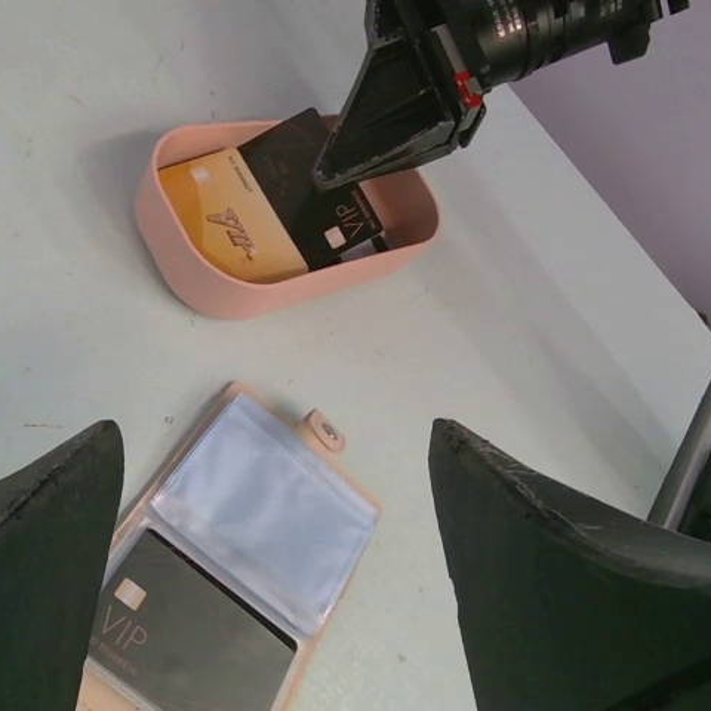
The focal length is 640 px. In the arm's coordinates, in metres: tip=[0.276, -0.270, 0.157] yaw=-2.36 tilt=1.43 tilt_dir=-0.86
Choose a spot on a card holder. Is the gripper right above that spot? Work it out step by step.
Card holder: pixel (254, 507)
Going straight down, the gripper lands at: (112, 562)
Error right in the picture ≈ 0.059 m
Error up in the picture ≈ 0.030 m
Picture right, in the arm's axes = (cos(yaw), sin(yaw)) = (cos(-2.36), sin(-2.36)) = (-0.710, -0.704)
Picture up, in the arm's axes = (-sin(yaw), cos(yaw)) = (0.704, -0.710)
Move = error right · picture right + error up · picture up = 0.059 · (-0.710, -0.704) + 0.030 · (0.704, -0.710) = (-0.021, -0.063) m
Goal = tip + move = (0.276, -0.270) + (-0.021, -0.063) = (0.255, -0.333) m
Distance to move = √((-0.021)² + (-0.063)²) = 0.066 m
Lined up (within 0.02 m)? 0.066 ≥ 0.02, so no
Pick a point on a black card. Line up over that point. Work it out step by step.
Black card: pixel (184, 643)
Going straight down, the gripper lands at: (112, 562)
Error right in the picture ≈ 0.031 m
Error up in the picture ≈ -0.030 m
Picture right, in the arm's axes = (cos(yaw), sin(yaw)) = (cos(-2.36), sin(-2.36)) = (-0.710, -0.704)
Picture up, in the arm's axes = (-sin(yaw), cos(yaw)) = (0.704, -0.710)
Move = error right · picture right + error up · picture up = 0.031 · (-0.710, -0.704) + (-0.030) · (0.704, -0.710) = (-0.043, -0.001) m
Goal = tip + move = (0.276, -0.270) + (-0.043, -0.001) = (0.233, -0.271) m
Distance to move = √((-0.043)² + (-0.001)²) = 0.043 m
Lined up to begin with (within 0.02 m)? 0.043 ≥ 0.02, so no
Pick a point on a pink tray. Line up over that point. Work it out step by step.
Pink tray: pixel (224, 296)
Going straight down, the gripper lands at: (112, 562)
Error right in the picture ≈ 0.031 m
Error up in the picture ≈ 0.126 m
Picture right, in the arm's axes = (cos(yaw), sin(yaw)) = (cos(-2.36), sin(-2.36)) = (-0.710, -0.704)
Picture up, in the arm's axes = (-sin(yaw), cos(yaw)) = (0.704, -0.710)
Move = error right · picture right + error up · picture up = 0.031 · (-0.710, -0.704) + 0.126 · (0.704, -0.710) = (0.067, -0.111) m
Goal = tip + move = (0.276, -0.270) + (0.067, -0.111) = (0.343, -0.381) m
Distance to move = √(0.067² + (-0.111)²) = 0.130 m
Lined up to begin with (within 0.02 m)? 0.130 ≥ 0.02, so no
